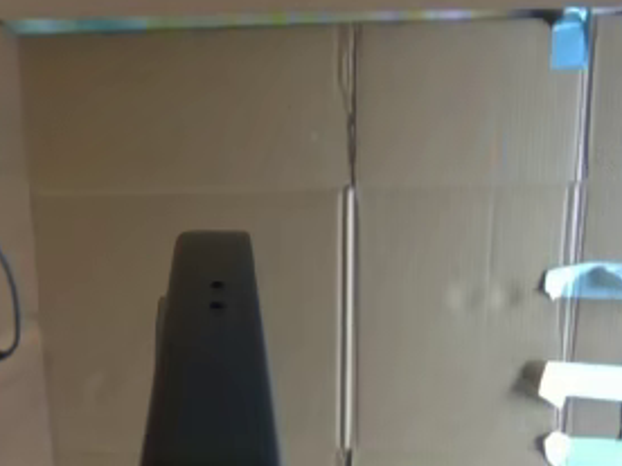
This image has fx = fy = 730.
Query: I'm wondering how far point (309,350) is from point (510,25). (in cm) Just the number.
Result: 50.0
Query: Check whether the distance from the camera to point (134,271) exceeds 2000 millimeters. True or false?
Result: false
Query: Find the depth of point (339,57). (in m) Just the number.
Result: 0.989
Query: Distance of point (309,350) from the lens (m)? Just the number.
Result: 1.036
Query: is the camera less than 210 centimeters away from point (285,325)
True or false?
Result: true
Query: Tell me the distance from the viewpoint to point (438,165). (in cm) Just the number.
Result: 101.4
